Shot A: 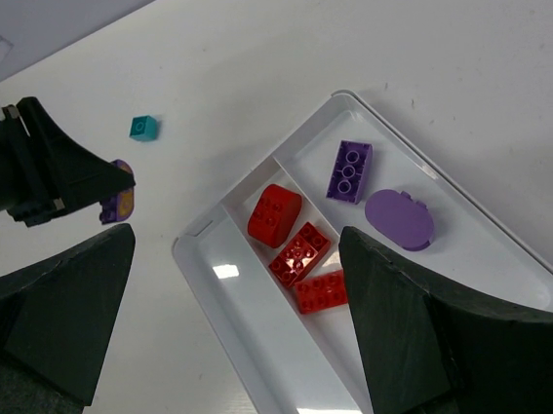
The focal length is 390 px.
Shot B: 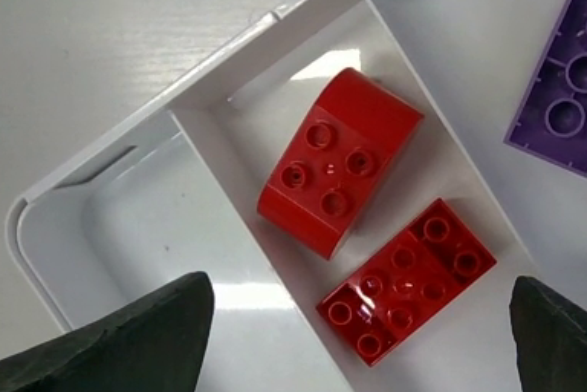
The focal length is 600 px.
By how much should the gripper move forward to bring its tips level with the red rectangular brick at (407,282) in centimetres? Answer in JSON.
{"result_cm": 4.1}
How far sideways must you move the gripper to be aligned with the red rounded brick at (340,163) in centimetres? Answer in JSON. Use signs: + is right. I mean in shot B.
{"right_cm": -0.9}
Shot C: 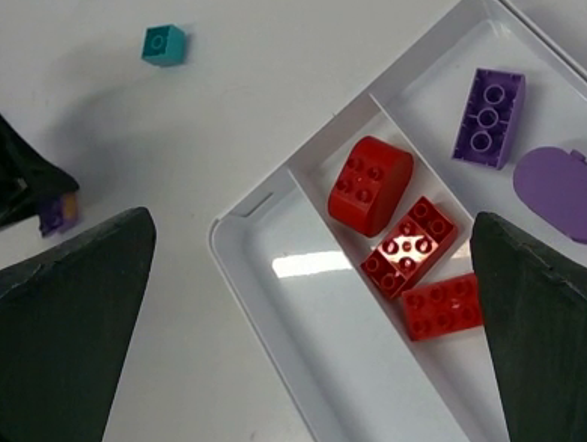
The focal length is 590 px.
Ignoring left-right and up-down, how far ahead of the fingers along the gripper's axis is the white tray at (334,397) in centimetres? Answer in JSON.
{"result_cm": 4.7}
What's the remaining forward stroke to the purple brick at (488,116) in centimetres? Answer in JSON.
{"result_cm": 18.4}
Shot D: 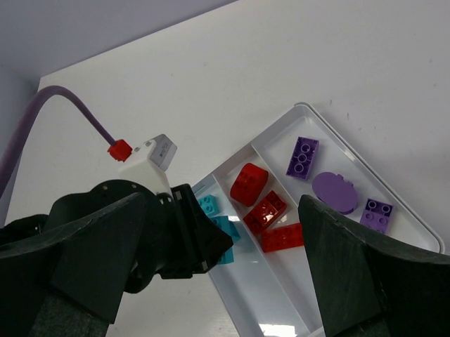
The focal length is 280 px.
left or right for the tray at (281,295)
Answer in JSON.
{"result": "right"}
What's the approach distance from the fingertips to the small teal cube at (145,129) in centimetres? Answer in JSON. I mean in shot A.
{"result_cm": 32.9}
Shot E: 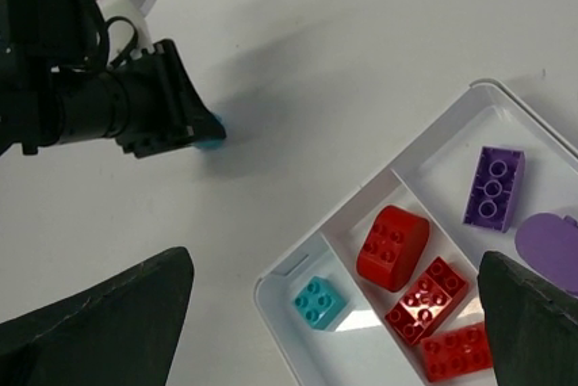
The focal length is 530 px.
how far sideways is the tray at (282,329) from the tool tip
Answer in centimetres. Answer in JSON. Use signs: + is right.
{"right_cm": -5.4}
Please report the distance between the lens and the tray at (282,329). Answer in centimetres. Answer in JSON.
{"result_cm": 44.6}
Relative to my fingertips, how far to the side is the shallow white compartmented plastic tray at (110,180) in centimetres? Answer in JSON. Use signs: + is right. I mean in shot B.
{"right_cm": -10.4}
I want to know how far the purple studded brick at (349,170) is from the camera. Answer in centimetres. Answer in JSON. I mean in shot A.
{"result_cm": 39.2}
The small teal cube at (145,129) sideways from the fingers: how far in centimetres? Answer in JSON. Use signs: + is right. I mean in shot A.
{"right_cm": -14.3}
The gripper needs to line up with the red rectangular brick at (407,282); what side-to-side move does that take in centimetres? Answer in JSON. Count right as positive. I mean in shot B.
{"right_cm": 1.5}
